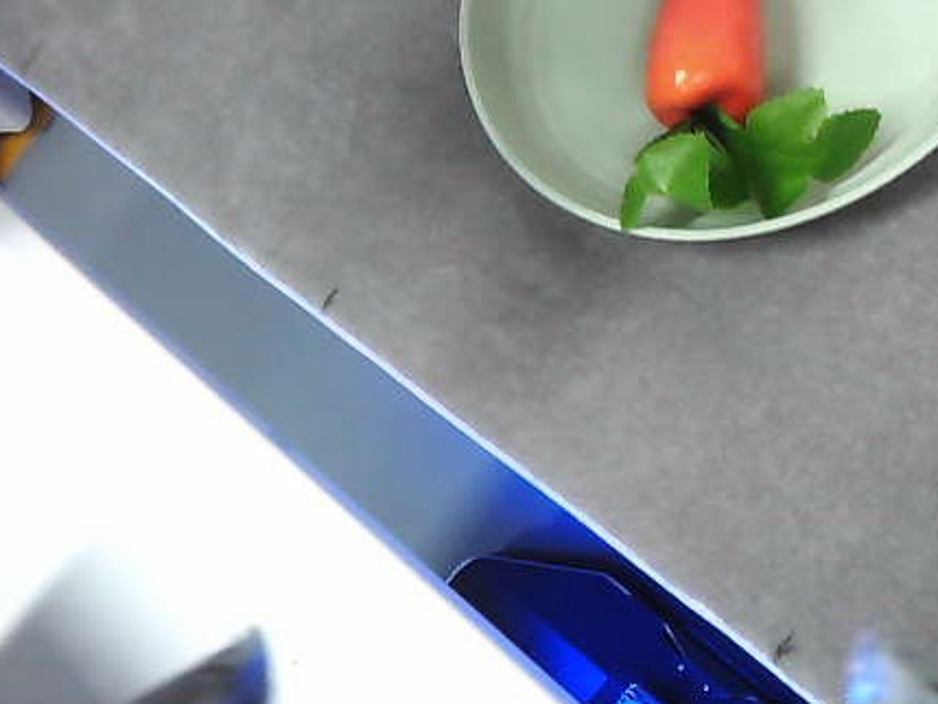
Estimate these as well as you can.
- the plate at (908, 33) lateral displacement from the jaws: 11.5cm right
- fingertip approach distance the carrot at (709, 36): 22.6cm
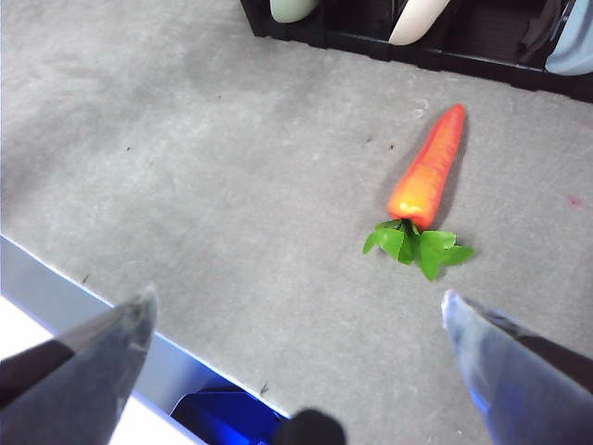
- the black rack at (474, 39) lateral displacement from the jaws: 17.7cm right
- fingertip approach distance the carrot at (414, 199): 20.5cm
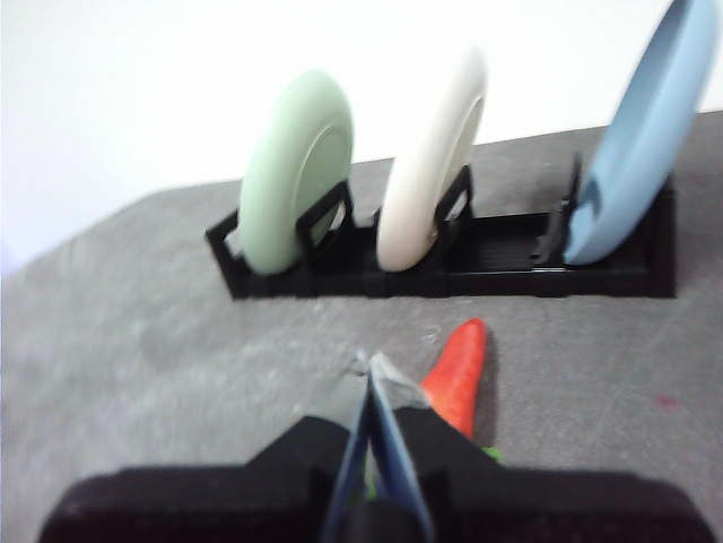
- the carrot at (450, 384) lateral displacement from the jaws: 4.6cm right
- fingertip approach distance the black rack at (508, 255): 31.5cm
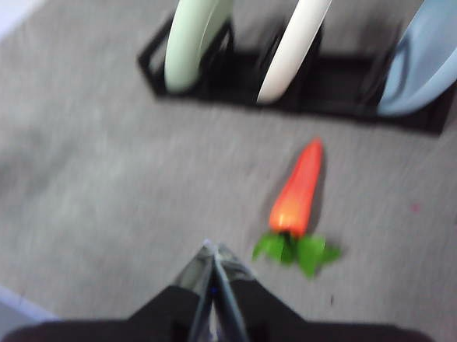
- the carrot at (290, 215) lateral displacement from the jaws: 7.7cm right
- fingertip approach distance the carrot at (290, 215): 20.3cm
